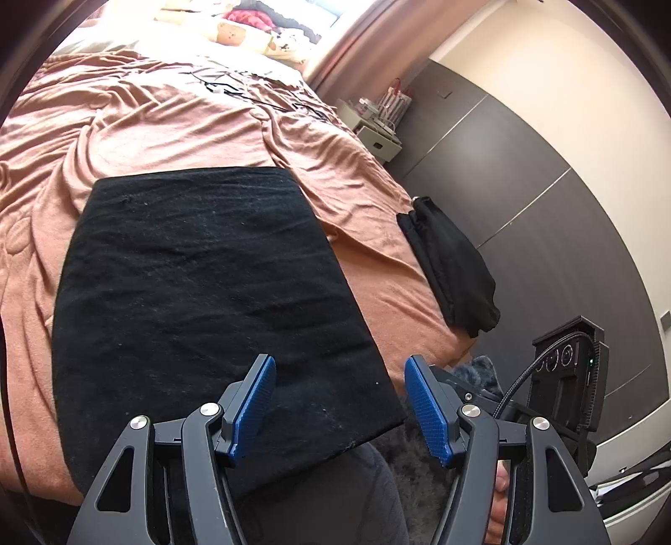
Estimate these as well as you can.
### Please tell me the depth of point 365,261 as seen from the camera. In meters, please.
~0.395 meters

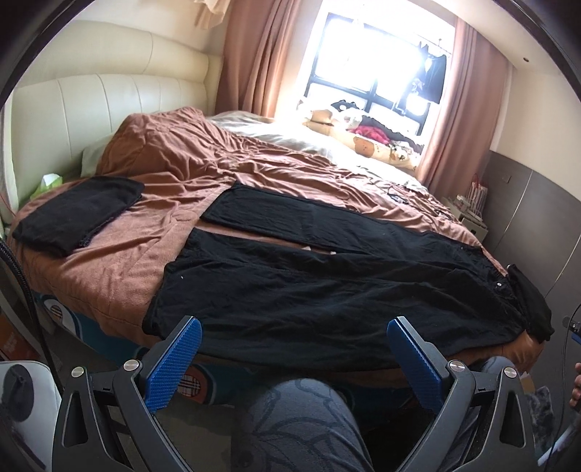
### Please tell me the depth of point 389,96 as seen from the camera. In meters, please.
~1.893 meters

